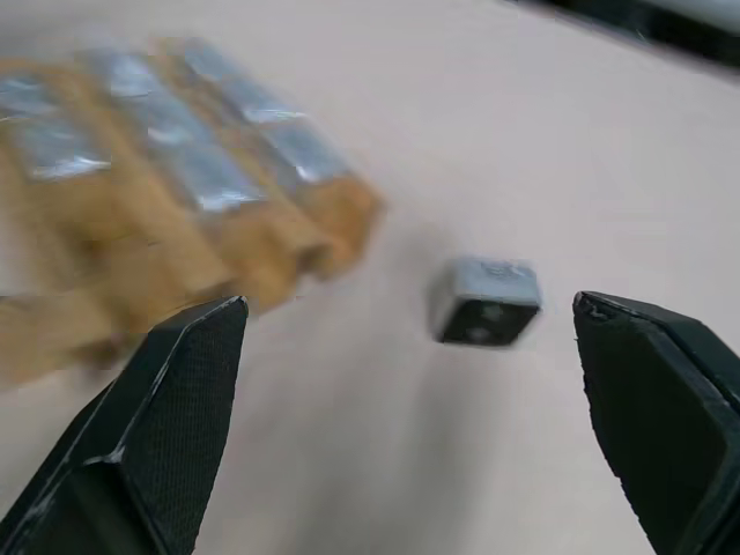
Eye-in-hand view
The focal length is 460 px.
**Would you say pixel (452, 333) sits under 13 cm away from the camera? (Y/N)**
N

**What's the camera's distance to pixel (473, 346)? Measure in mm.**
Estimated at 207 mm.

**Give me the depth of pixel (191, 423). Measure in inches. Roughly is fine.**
Maybe 3 in.

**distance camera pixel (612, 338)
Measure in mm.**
Around 84 mm.

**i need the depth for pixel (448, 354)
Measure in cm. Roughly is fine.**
Maybe 21 cm.

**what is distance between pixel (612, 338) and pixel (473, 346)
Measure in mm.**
It comes to 125 mm.

